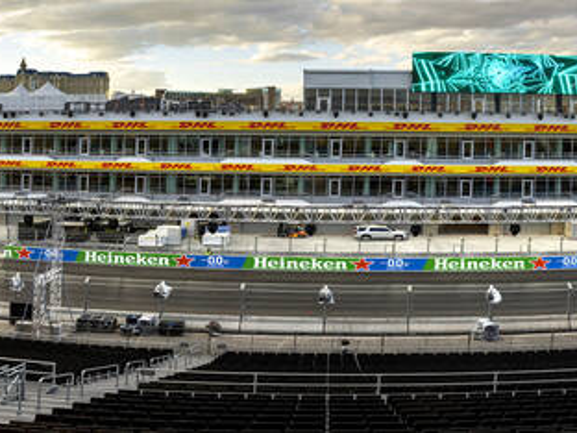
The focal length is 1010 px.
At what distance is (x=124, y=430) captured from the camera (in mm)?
17409

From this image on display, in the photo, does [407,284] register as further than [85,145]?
No

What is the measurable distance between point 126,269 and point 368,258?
9.83m

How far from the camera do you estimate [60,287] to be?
31698 mm

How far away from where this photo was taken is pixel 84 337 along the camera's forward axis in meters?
30.1

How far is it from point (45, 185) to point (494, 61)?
23.2 m

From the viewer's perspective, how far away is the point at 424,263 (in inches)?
1498

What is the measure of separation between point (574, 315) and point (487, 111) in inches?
673

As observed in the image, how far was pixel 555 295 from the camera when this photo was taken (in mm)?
37689

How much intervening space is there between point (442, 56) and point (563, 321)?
61.8ft

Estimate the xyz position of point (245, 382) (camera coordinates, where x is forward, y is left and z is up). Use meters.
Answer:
(24.95, 1.10, -4.07)

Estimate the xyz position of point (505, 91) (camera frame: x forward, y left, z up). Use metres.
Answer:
(49.53, -10.46, 6.05)

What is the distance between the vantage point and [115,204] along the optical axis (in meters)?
39.9

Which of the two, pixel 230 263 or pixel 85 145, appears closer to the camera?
pixel 230 263

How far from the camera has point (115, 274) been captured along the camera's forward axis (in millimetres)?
39530

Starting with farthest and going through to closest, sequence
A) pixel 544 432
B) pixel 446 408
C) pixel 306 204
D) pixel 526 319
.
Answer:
pixel 306 204, pixel 526 319, pixel 446 408, pixel 544 432

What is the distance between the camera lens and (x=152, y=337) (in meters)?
30.4

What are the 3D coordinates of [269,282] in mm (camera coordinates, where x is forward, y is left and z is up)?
(37841, 774, -2446)

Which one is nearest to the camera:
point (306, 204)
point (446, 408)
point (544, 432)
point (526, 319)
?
point (544, 432)

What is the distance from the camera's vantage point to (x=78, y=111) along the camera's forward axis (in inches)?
1972

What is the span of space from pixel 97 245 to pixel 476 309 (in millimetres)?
14385

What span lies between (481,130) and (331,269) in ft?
45.2
